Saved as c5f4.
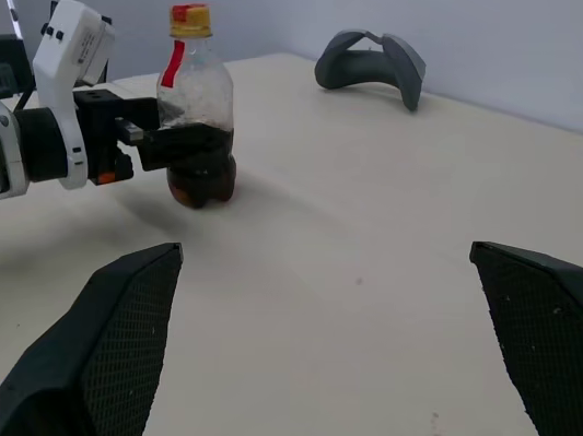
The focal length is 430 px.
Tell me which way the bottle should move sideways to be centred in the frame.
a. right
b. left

a

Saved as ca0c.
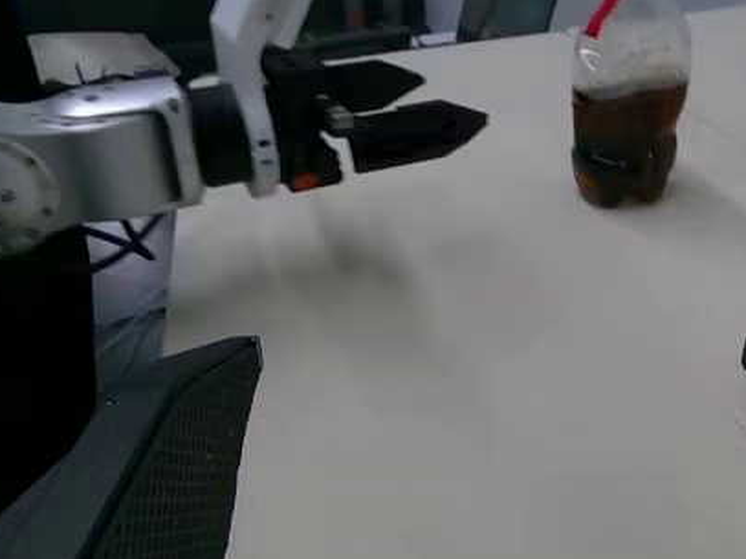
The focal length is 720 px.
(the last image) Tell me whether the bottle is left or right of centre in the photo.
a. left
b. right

b

